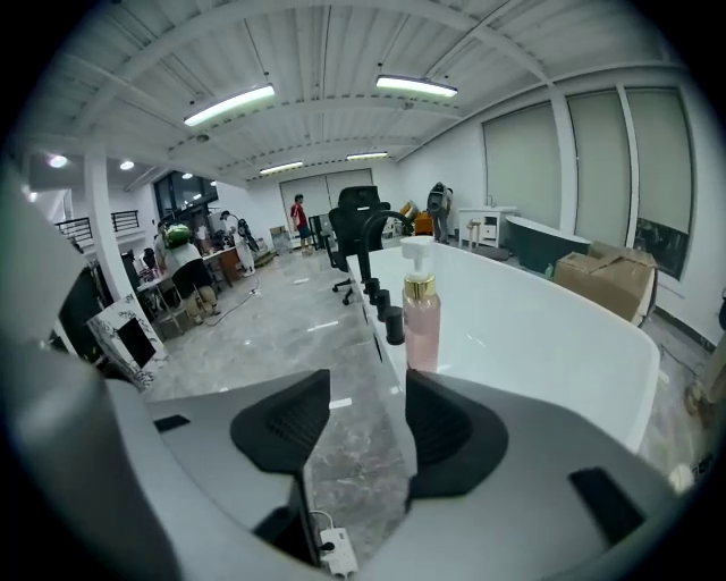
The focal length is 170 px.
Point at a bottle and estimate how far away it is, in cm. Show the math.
Pixel: (422, 303)
Edge pixels: (403, 304), (440, 303)
Size in pixels = √((440 − 403)² + (304 − 303)²) = 37 px
Actual size ≈ 4.3 cm
Depth = focal length × actual size ÷ size in pixels = 170 × 4.3 ÷ 37 = 19.8 cm
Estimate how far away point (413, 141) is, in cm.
380.2
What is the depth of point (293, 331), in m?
1.453
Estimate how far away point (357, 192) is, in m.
1.165
